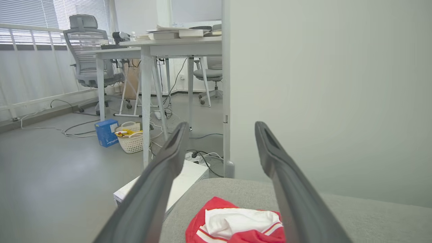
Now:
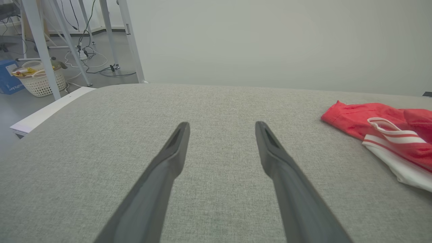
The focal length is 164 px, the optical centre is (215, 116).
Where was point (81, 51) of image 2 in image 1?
[162, 112]
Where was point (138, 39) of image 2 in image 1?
[233, 127]
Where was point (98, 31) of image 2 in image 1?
[174, 93]
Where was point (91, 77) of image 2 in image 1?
[169, 137]
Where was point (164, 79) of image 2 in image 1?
[250, 163]
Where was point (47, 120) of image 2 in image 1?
[175, 228]
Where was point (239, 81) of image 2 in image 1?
[337, 177]
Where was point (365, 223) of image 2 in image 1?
out of view
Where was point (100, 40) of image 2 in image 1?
[175, 101]
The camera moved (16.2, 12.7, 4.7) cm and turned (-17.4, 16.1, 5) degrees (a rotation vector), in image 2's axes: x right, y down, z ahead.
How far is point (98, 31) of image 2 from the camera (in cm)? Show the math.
In image 1: (174, 93)
Lens distortion: small
Without the rotation = (174, 93) rotated by (17.4, -16.1, -5) degrees = (107, 38)
Parallax in x = 107 - 98 = 9 px, too small to triangulate
Estimated depth ≈ 257.5 cm
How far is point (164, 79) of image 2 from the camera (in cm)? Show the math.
In image 1: (250, 163)
Lens distortion: small
Without the rotation = (250, 163) rotated by (17.4, -16.1, -5) degrees = (204, 110)
Parallax in x = 204 - 164 = 40 px
Pixels from centre = 204 - 215 = -11 px
Depth = (focal length * move right - pixels from centre * move ahead) / parallax = (164 * 16.2 - (-11) * 4.7) / 40 = (2656.8 - (-51.7)) / 40 = 2708.5 / 40 = 67.7 cm
